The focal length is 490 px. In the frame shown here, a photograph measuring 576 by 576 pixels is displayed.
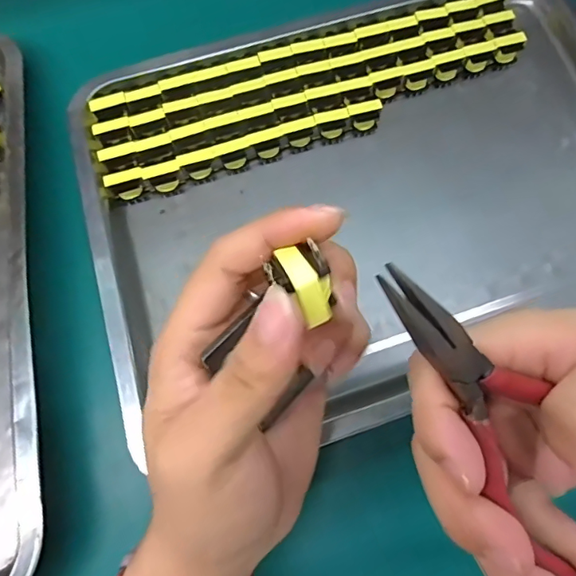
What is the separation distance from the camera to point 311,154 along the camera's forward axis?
352mm

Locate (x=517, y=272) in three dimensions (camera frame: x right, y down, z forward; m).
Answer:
(0.160, -0.012, 0.325)

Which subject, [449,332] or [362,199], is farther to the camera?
[362,199]

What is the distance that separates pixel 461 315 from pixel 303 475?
0.542 ft

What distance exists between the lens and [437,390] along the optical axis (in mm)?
166

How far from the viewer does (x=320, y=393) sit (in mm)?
219

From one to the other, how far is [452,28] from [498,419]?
0.953 feet

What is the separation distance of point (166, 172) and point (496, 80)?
0.260 m

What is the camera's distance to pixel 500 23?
34.4cm

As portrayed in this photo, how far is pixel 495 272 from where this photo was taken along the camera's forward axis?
330mm

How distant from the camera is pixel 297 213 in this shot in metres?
0.164

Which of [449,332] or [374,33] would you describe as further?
[374,33]

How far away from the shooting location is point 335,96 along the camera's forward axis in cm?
34.1

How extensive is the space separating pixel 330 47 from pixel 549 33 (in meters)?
0.179

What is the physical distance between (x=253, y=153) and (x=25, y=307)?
0.557ft

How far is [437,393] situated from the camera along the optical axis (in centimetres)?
16.6

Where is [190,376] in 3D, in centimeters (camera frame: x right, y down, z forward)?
(-3.3, 3.0, 18.0)

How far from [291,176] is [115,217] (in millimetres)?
124

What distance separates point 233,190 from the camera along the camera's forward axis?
351mm

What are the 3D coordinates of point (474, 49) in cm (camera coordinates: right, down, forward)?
(13.9, -17.7, 33.7)
